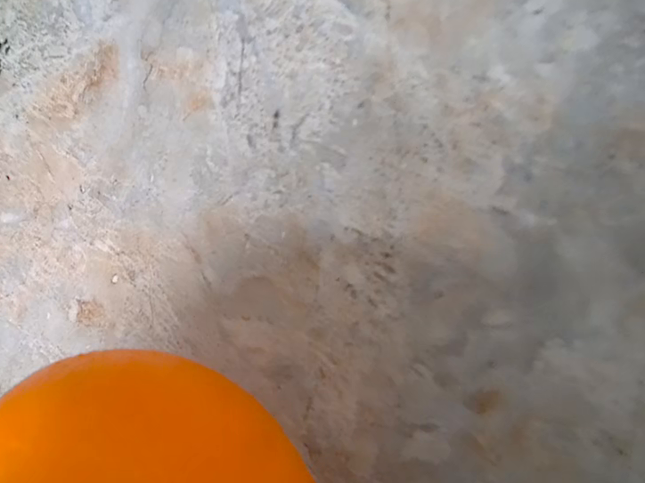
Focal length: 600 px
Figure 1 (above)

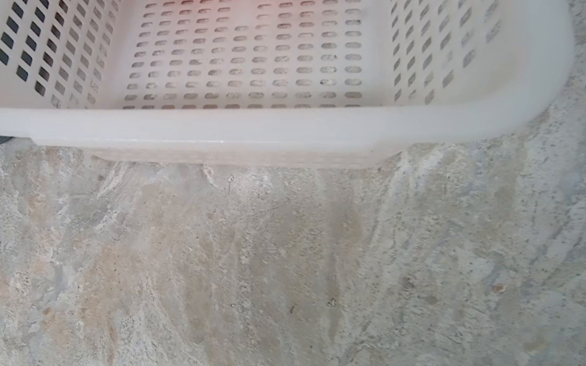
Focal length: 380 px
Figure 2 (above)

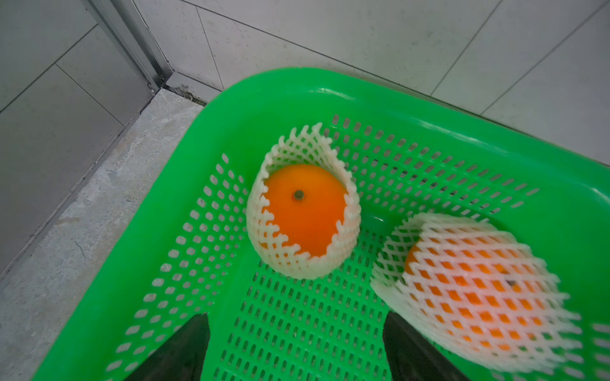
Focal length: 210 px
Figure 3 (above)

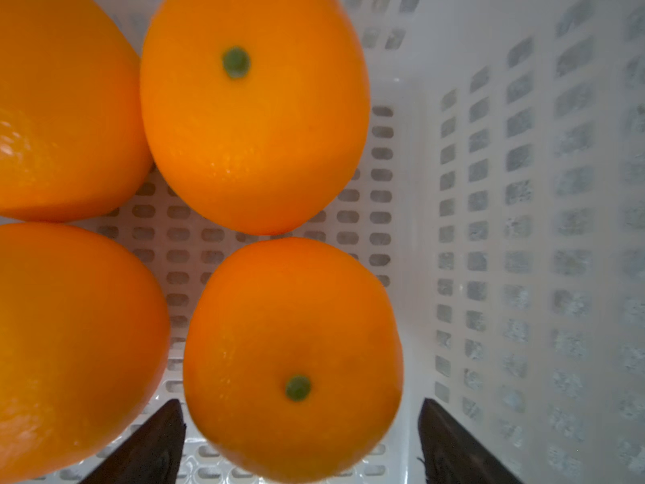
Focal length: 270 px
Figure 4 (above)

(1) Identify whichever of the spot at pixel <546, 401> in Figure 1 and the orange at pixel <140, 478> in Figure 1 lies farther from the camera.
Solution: spot at pixel <546, 401> in Figure 1
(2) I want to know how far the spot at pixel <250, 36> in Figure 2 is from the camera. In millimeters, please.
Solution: 291
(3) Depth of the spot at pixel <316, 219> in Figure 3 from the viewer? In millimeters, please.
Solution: 128
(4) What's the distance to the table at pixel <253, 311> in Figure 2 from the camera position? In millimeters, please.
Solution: 223
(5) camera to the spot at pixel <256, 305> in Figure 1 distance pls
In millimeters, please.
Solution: 136
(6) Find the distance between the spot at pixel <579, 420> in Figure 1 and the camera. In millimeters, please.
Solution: 116
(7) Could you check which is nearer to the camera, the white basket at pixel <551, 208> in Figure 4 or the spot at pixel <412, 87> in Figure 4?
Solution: white basket at pixel <551, 208> in Figure 4
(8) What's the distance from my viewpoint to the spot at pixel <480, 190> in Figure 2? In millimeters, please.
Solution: 258
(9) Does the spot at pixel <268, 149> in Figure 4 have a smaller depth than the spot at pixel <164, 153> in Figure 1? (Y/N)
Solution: Y
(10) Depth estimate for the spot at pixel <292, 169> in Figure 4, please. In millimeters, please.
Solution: 74
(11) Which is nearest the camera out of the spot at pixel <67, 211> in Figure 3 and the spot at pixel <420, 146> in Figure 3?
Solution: spot at pixel <420, 146> in Figure 3
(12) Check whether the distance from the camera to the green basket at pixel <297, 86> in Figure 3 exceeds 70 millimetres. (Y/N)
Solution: Y
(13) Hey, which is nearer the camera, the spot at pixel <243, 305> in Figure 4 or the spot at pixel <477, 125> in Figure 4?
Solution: spot at pixel <243, 305> in Figure 4
